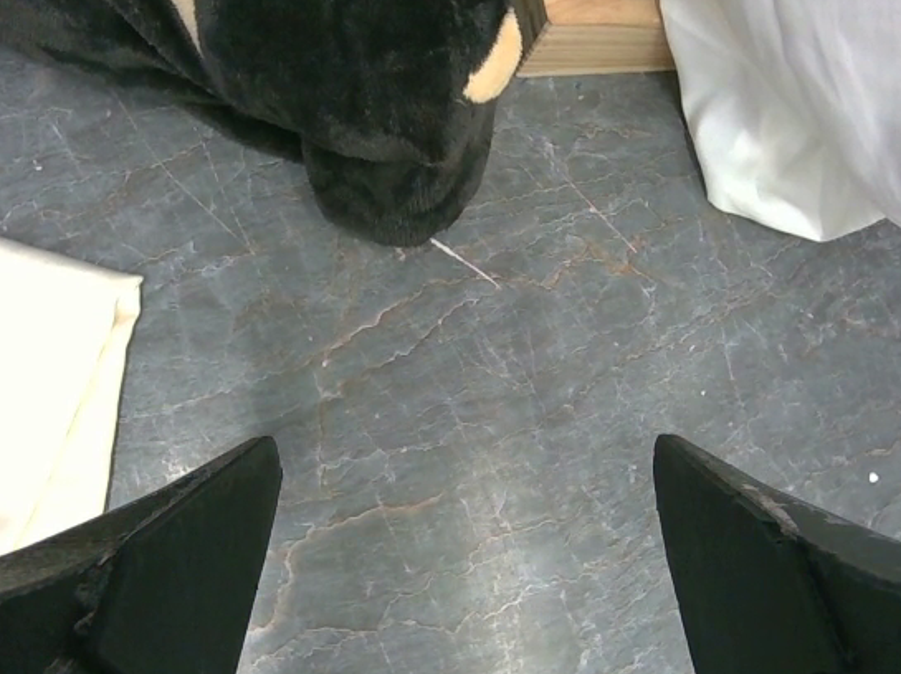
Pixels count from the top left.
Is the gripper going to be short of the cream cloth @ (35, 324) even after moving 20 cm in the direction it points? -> No.
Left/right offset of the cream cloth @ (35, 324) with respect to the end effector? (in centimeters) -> Left: 19.1 cm.
